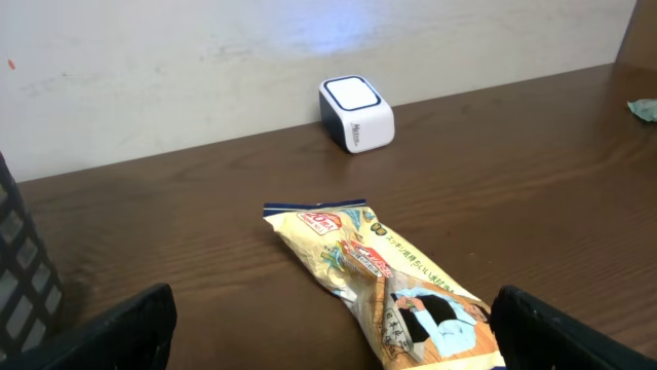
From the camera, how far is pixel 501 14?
665 millimetres

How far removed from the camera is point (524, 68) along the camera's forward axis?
752mm

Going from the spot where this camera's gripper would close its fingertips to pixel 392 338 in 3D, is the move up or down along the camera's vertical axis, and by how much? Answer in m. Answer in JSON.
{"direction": "down", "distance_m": 0.052}

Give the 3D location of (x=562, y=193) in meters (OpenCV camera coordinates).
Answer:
(0.285, 0.010, 0.408)

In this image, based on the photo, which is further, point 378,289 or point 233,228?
point 233,228

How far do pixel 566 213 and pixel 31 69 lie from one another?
0.70 metres

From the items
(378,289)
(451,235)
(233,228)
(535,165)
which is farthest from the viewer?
(535,165)

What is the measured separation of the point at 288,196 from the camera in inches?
16.95

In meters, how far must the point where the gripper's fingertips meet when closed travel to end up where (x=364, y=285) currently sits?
0.15

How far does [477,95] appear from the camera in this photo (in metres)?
0.72

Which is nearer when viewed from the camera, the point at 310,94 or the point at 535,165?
the point at 535,165

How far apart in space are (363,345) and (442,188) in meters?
0.24

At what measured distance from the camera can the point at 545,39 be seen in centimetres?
73.4

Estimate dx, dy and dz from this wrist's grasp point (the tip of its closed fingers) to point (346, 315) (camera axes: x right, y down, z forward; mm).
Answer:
(14, 75, 185)

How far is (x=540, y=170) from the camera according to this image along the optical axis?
17.93 inches

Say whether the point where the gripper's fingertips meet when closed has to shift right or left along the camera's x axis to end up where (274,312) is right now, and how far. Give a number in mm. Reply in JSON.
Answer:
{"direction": "left", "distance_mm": 48}

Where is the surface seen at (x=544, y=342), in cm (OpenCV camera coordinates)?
(4.6, 3.4, 7.2)

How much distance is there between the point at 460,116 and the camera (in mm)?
625

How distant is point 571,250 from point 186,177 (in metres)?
0.48

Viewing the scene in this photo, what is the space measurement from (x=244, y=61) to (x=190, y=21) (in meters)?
0.09

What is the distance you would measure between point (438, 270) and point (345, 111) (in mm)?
290

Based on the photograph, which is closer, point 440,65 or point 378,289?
point 378,289

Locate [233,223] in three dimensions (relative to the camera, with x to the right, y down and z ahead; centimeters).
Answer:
(-11.5, 4.4, 39.1)

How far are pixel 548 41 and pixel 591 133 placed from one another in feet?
1.04

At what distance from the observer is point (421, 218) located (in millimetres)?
382

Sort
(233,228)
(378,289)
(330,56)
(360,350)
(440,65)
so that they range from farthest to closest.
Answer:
1. (440,65)
2. (330,56)
3. (233,228)
4. (360,350)
5. (378,289)

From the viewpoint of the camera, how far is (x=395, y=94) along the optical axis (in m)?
0.67
